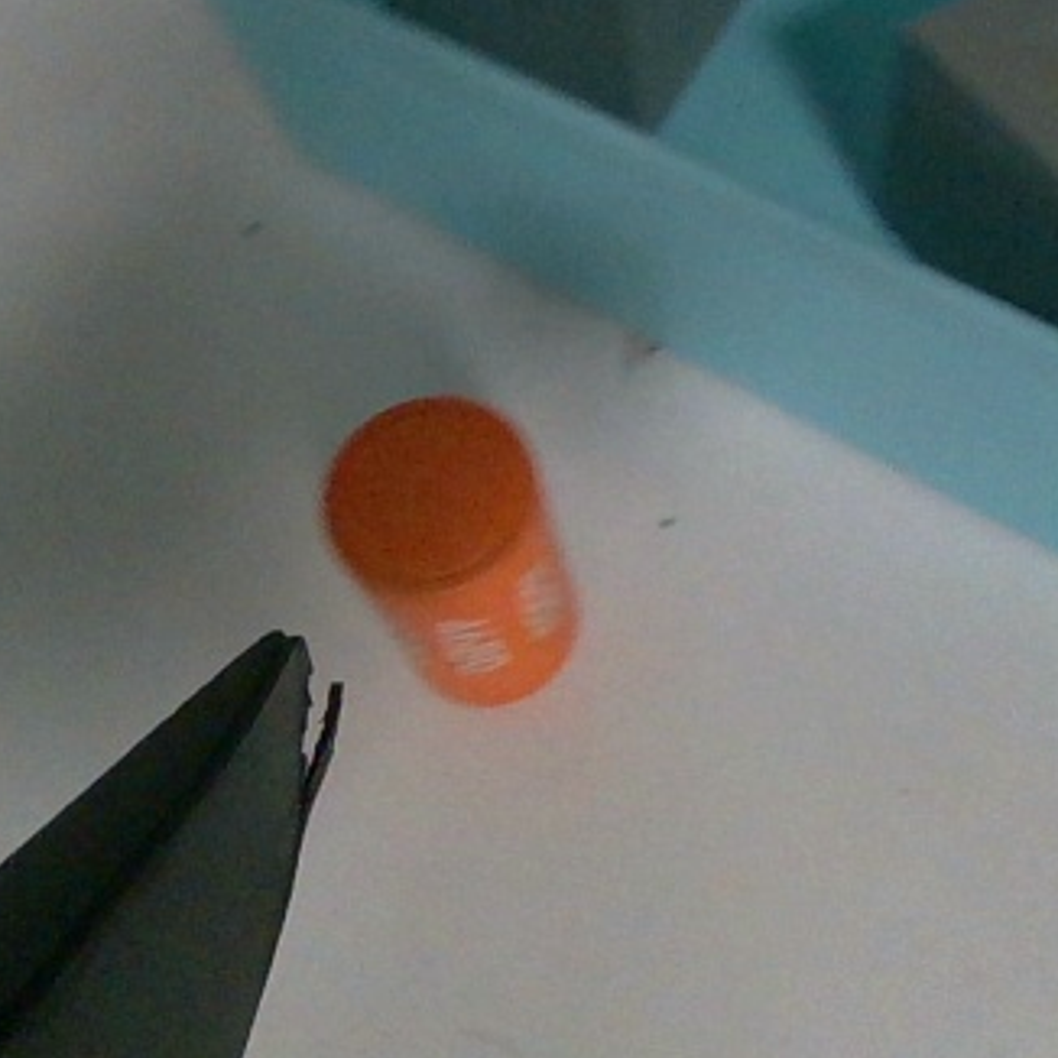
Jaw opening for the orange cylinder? I'd estimate 4.0cm.
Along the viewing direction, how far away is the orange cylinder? Roughly 27.0cm.
